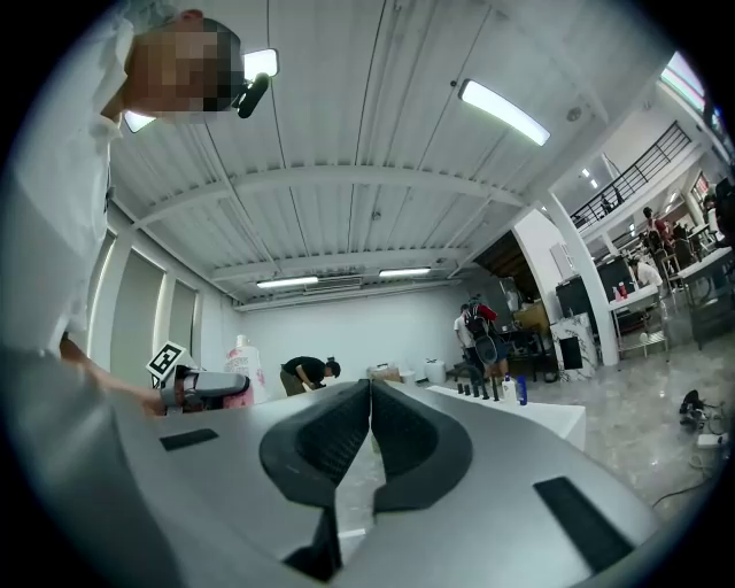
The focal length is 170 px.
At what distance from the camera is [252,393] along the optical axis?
198 millimetres

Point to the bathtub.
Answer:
[540, 417]

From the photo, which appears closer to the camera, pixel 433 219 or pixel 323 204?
pixel 323 204

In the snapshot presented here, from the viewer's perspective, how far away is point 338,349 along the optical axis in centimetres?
414.8

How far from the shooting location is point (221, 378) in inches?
7.14

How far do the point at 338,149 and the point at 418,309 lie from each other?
13.989 feet

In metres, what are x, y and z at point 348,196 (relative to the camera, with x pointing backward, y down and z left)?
(-2.019, -1.248, 0.279)

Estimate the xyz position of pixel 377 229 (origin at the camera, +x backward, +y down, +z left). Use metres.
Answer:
(-2.731, -1.083, -0.111)

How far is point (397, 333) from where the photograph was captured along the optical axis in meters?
4.530

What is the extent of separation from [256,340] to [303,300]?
1637 millimetres

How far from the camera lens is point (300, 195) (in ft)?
6.052

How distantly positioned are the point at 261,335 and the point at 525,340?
5.530m

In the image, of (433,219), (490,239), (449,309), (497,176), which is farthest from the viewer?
(449,309)

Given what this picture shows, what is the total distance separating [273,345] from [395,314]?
327.8 centimetres

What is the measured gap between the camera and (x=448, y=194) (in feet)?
7.194

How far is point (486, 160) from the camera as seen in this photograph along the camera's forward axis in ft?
5.322

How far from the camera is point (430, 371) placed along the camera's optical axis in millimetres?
4078

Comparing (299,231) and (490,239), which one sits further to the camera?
(490,239)
